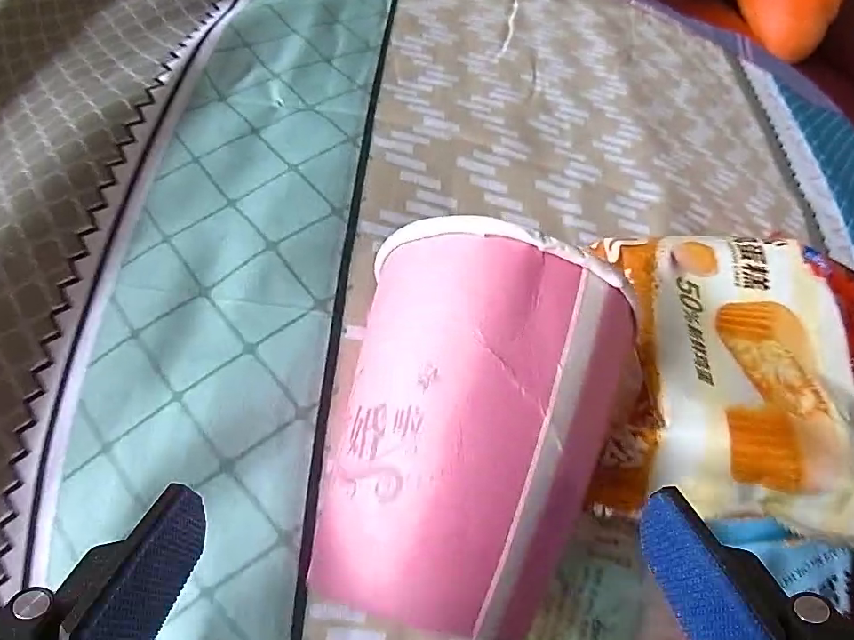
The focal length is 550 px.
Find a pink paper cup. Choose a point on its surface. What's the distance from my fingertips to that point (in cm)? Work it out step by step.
Where the fingertips would meet: at (420, 483), depth ~ 13.1 cm
Pink paper cup: at (501, 337), depth ~ 10.4 cm
Forward = object depth - fingertip depth = 10.4 - 13.1 = -2.7 cm
Right of the fingertips ~ 1.6 cm
Down from the fingertips ~ -3.5 cm
Straight-line distance = sqrt(forward**2 + right**2 + down**2) = sqrt((-2.7)**2 + 1.6**2 + (-3.5)**2) = 4.7 cm
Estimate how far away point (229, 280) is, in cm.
16.6
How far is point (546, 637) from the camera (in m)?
0.14
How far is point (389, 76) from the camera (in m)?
0.23
